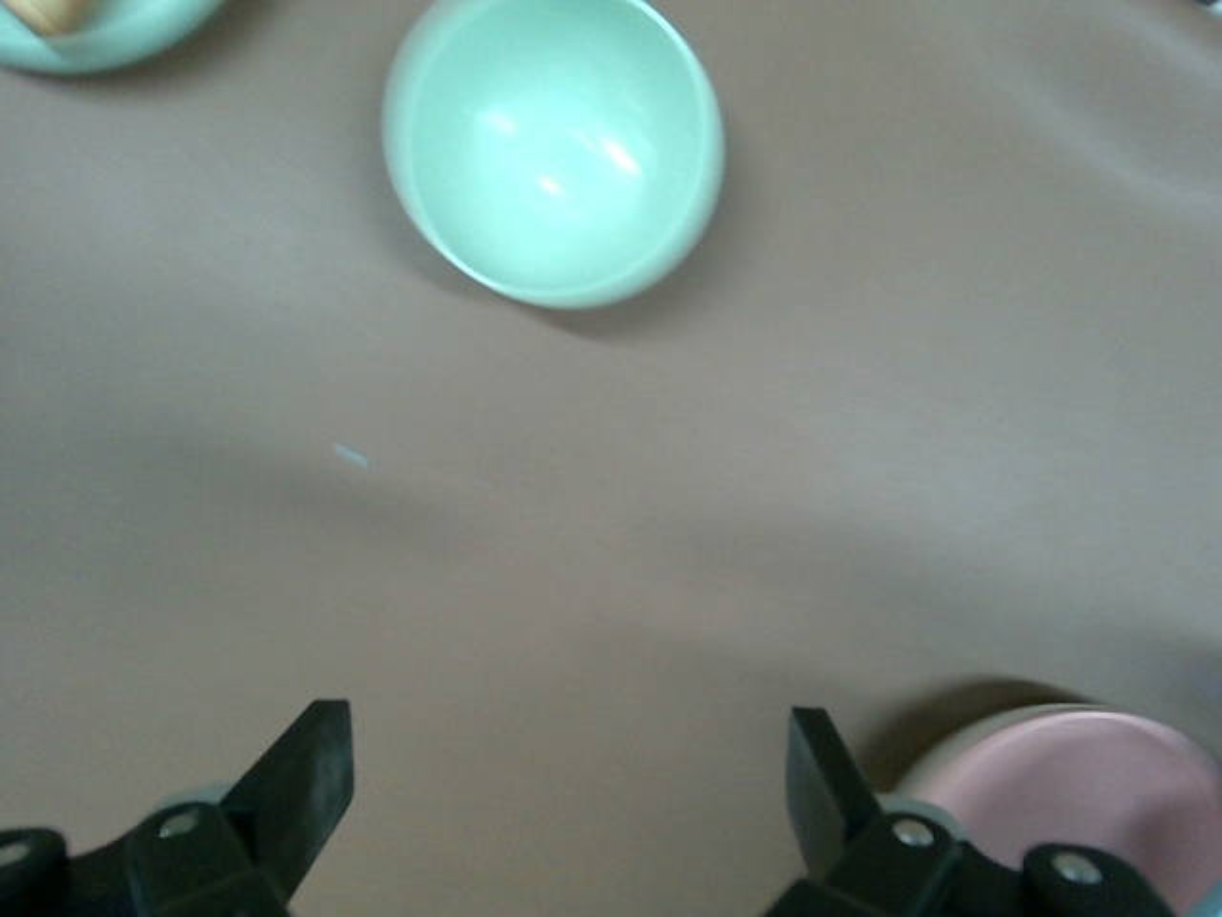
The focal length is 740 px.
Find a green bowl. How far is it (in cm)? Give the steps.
Location: (554, 142)
Endpoints: (386, 154), (722, 154)
Size in pixels = 722 - 386 = 336 px
True size ≈ 14.3 cm
Distance from the camera = focal length · true size / size in pixels = 740 · 14.3 / 336 = 31.5 cm
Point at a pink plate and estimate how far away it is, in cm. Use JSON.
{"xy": [1089, 801], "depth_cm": 38.3}
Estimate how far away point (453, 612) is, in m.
0.378
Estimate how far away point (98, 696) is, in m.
0.372
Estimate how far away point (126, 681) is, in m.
0.372
